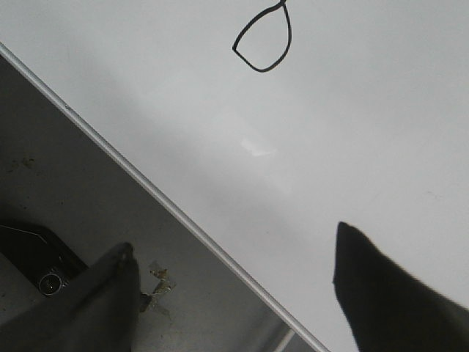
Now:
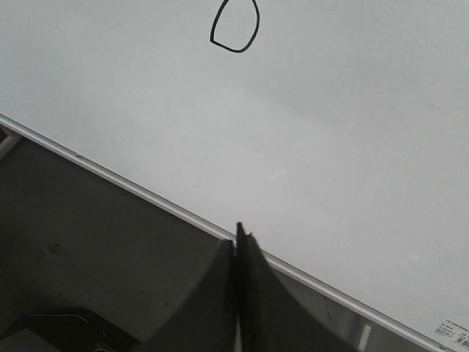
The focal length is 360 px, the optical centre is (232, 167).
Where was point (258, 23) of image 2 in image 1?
[287, 50]
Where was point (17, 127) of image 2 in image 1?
[10, 58]
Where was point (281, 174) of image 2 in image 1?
[264, 196]
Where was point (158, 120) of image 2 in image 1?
[158, 104]
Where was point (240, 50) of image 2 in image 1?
[262, 70]
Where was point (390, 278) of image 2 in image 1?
[335, 315]
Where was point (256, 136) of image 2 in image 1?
[252, 155]
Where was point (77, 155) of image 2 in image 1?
[67, 106]
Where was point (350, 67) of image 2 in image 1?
[364, 127]
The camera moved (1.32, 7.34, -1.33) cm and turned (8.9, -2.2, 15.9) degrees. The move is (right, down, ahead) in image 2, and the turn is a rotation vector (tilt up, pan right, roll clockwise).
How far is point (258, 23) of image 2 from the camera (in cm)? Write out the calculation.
Match in image 1: (287, 50)
Lens distortion: small
Without the rotation = (287, 50) rotated by (-8.9, 2.2, -15.9) degrees = (273, 96)
Parallax in y = 96 - 23 = 73 px
Pixels from centre = 96 - 167 = -71 px
Depth = (focal length * move down - pixels from centre * move ahead) / parallax = (360 * 7.34 - (-71) * (-1.33)) / 73 = (2642.4 - 94.43) / 73 = 2547.97 / 73 = 34.9 cm
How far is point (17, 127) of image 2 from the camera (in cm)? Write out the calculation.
Match in image 1: (10, 58)
Lens distortion: small
Without the rotation = (10, 58) rotated by (-8.9, 2.2, -15.9) degrees = (20, 177)
Parallax in y = 177 - 127 = 50 px
Pixels from centre = 177 - 167 = 10 px
Depth = (focal length * move down - pixels from centre * move ahead) / parallax = (360 * 7.34 - 10 * (-1.33)) / 50 = (2642.4 - (-13.3)) / 50 = 2655.7 / 50 = 53.1 cm
